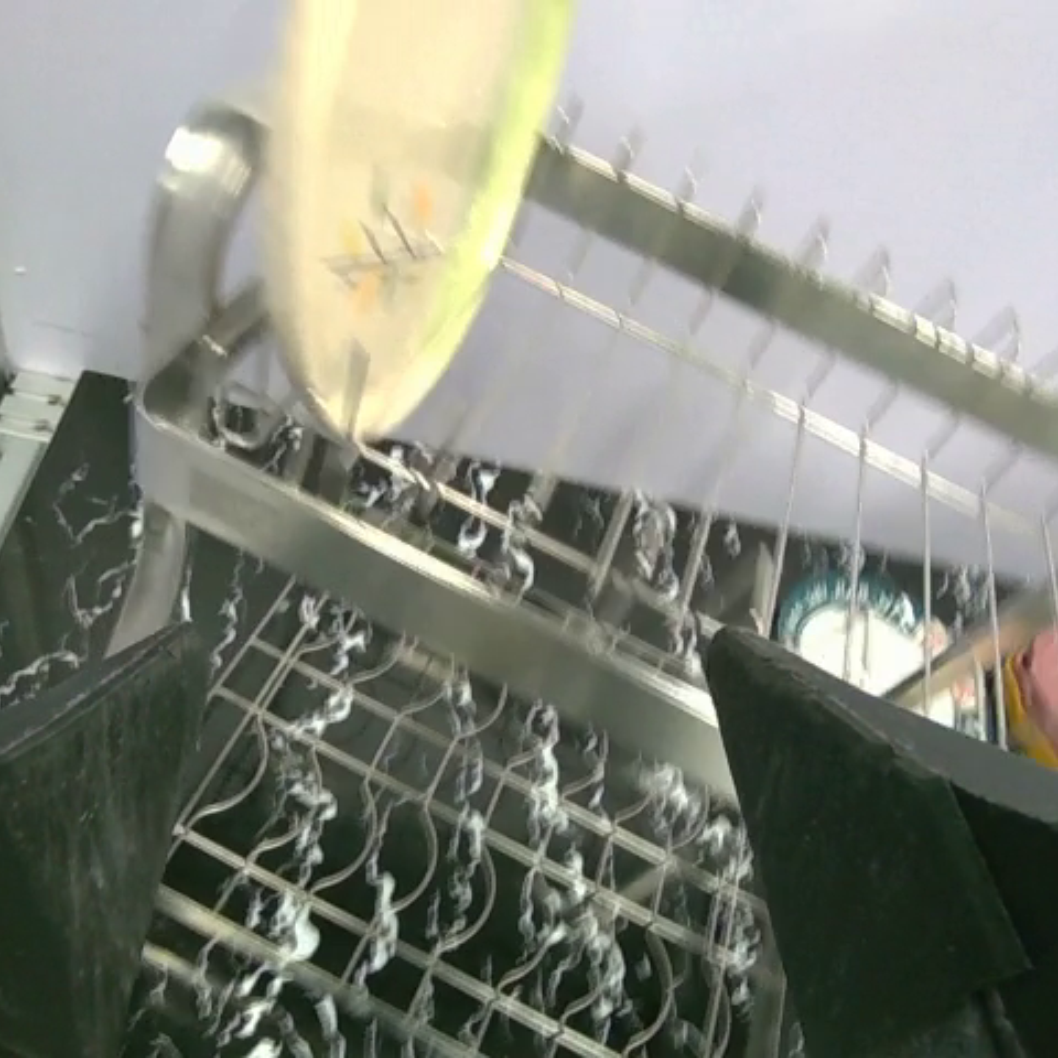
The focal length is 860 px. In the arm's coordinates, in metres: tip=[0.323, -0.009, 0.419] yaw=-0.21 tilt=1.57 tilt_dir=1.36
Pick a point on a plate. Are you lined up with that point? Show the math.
Plate: pixel (411, 109)
Going straight down, the gripper lands at: (240, 1054)
Gap right in the image ~ -0.022 m, ignoring height (the point only appears right of the landing spot because of the viewpoint)
Gap up in the image ~ 0.157 m
Image right, in the arm's axes = (cos(yaw), sin(yaw)) = (cos(-0.21), sin(-0.21)) = (0.978, -0.208)
Image up, in the arm's axes = (-sin(yaw), cos(yaw)) = (0.208, 0.978)
Move = gap right * image right + gap up * image up = -0.022 * (0.978, -0.208) + 0.157 * (0.208, 0.978) = (0.011, 0.158) m
New position = tip + move = (0.323, -0.009) + (0.011, 0.158) = (0.334, 0.149) m
Length of the move = sqrt(0.011**2 + 0.158**2) = 0.158 m
Lined up (within 0.02 m)? 0.158 >= 0.02, so no
